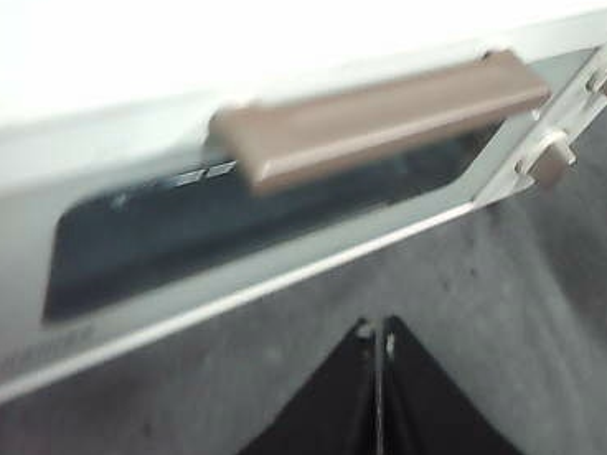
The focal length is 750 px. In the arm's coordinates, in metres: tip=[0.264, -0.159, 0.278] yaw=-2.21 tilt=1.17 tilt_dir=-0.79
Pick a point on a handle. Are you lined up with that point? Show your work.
Handle: pixel (378, 119)
Going straight down, the gripper lands: below the image
Gap right in the image ≈ 0.017 m
Gap up in the image ≈ 0.117 m
Image right, in the arm's axes = (cos(yaw), sin(yaw)) = (cos(-2.21), sin(-2.21)) = (-0.597, -0.803)
Image up, in the arm's axes = (-sin(yaw), cos(yaw)) = (0.803, -0.597)
Move = gap right × image right + gap up × image up = 0.017 × (-0.597, -0.803) + 0.117 × (0.803, -0.597) = (0.084, -0.083) m
New position = tip + move = (0.264, -0.159) + (0.084, -0.083) = (0.348, -0.242) m
Length of the move = √(0.084² + (-0.083)²) = 0.118 m
Lined up (within 0.02 m)? 0.118 ≥ 0.02, so no
